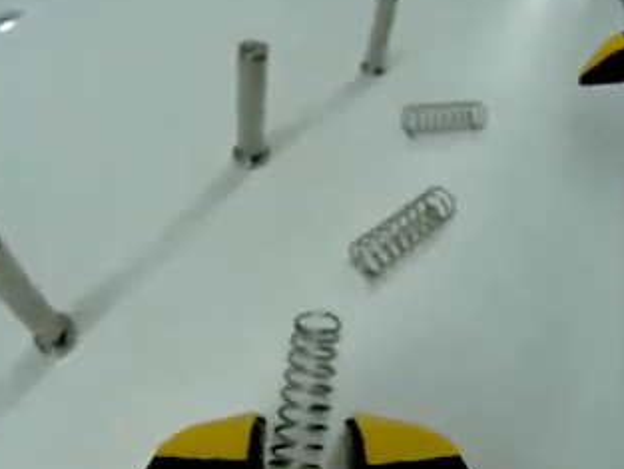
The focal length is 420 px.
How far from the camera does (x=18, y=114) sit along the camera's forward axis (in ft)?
0.66

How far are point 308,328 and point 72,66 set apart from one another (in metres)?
0.23

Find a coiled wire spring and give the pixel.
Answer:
(310, 392)

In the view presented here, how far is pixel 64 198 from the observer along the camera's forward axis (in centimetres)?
16.8

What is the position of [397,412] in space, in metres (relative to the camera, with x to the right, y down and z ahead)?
(0.029, 0.059, 0.130)

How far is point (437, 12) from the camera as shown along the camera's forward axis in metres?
0.35

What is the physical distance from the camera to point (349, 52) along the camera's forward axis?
0.27m

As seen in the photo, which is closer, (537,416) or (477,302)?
(537,416)

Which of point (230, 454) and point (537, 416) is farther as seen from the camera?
point (537, 416)

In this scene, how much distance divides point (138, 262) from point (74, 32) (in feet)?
0.77

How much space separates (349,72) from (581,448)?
24.0cm

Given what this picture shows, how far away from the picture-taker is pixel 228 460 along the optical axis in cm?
8.1

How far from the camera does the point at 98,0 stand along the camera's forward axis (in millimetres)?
309

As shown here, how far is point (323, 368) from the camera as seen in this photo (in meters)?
0.14

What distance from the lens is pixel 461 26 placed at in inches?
13.22

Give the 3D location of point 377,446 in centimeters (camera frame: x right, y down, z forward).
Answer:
(1.6, 4.9, 8.9)

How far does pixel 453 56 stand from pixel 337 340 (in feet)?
0.81

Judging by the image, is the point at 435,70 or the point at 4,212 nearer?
the point at 4,212
